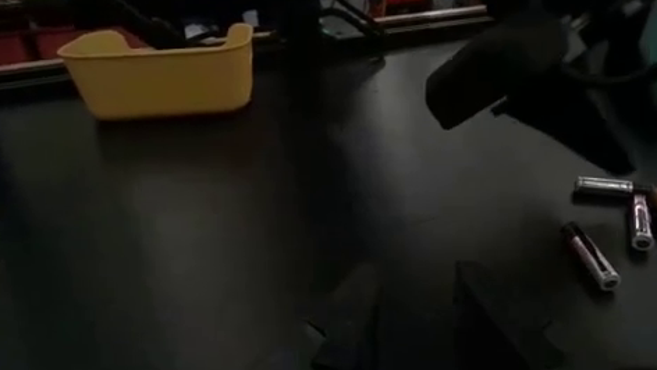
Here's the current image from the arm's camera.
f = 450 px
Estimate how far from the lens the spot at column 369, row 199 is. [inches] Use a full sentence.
The spot at column 369, row 199 has a depth from the camera of 11.1 inches.
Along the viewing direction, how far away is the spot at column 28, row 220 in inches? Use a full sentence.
Relative to the camera, the spot at column 28, row 220 sits at a depth of 11.4 inches.
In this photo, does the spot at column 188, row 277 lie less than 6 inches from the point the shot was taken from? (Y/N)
N
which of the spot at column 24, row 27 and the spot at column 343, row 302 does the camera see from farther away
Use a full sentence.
Of the spot at column 24, row 27 and the spot at column 343, row 302, the one sitting further away is the spot at column 24, row 27.
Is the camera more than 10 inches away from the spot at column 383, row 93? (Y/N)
Y
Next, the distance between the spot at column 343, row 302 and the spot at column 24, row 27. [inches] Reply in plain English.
Straight-line distance, the spot at column 343, row 302 to the spot at column 24, row 27: 106.8 inches.
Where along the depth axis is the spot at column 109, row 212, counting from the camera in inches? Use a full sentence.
The image puts the spot at column 109, row 212 at a depth of 11.4 inches.
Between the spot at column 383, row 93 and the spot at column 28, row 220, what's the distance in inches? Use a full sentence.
In the real scene, the spot at column 383, row 93 and the spot at column 28, row 220 are separated by 11.9 inches, point to point.
